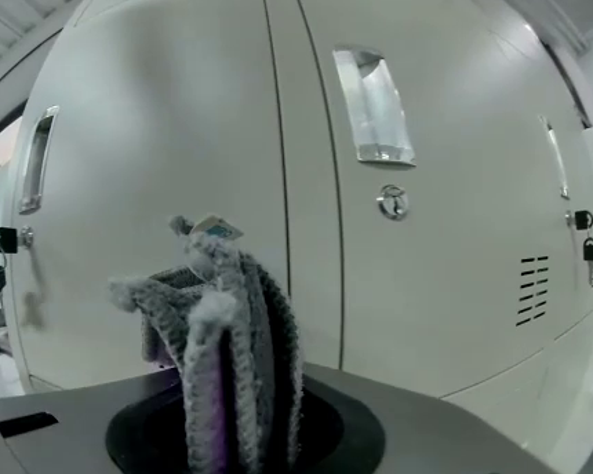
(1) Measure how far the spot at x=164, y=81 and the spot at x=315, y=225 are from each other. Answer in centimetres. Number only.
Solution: 15.2
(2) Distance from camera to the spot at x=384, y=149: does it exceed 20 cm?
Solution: No
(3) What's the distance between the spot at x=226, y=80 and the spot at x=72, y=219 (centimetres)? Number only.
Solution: 15.3
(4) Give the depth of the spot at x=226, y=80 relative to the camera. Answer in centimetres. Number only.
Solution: 12.3
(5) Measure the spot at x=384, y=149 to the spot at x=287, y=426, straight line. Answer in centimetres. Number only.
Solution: 15.6
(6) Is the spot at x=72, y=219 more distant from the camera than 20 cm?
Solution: No
